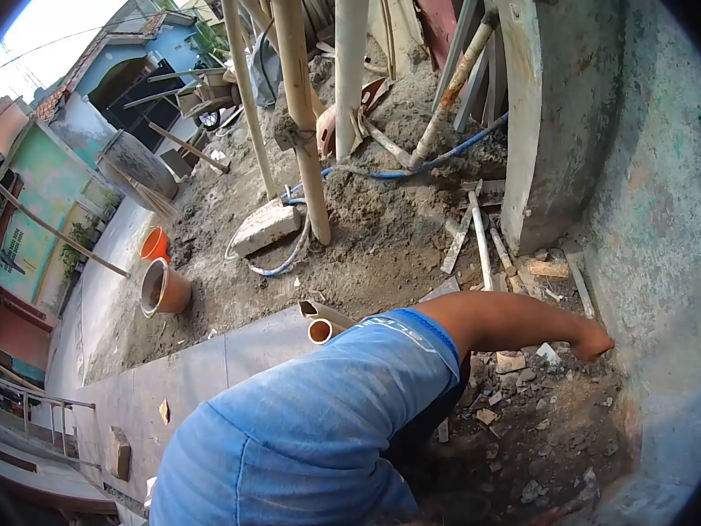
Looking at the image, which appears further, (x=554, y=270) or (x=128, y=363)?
(x=128, y=363)

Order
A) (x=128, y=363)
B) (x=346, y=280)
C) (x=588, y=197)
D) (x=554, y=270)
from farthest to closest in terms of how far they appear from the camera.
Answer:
(x=128, y=363) → (x=346, y=280) → (x=554, y=270) → (x=588, y=197)

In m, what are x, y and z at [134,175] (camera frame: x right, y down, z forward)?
(-2.045, -0.842, 1.846)

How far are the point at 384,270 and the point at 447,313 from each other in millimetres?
654

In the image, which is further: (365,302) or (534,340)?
(365,302)

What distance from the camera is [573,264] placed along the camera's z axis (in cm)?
58.7

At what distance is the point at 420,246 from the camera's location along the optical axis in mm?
861

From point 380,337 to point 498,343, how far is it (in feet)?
0.513

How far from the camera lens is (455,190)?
0.854 m

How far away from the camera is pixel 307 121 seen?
57.0cm

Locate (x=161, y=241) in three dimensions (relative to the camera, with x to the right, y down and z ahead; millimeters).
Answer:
(-1299, -155, 1521)

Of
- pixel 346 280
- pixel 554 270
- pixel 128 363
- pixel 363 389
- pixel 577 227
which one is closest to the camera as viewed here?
pixel 363 389

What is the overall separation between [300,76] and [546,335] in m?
0.649

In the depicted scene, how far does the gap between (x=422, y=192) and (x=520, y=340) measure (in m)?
0.680

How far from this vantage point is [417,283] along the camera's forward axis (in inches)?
32.87

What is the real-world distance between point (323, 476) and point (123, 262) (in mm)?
3422

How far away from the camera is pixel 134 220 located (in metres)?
3.119

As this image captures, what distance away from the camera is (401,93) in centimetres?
95.4

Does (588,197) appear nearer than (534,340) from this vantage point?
No

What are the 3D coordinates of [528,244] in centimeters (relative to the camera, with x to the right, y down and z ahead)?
(50.9, -5.4, 65.0)

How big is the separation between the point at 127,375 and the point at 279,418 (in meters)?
1.725

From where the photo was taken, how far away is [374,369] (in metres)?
0.168

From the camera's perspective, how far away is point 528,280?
2.249ft
